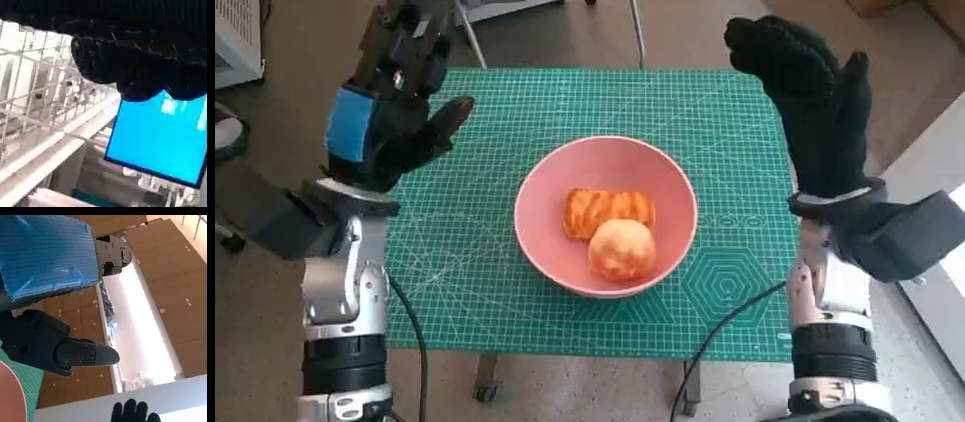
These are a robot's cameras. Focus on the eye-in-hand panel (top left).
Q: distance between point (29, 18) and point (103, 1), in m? 0.016 metres
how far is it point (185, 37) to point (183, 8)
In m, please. 0.005 metres
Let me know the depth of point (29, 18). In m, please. 0.079 metres
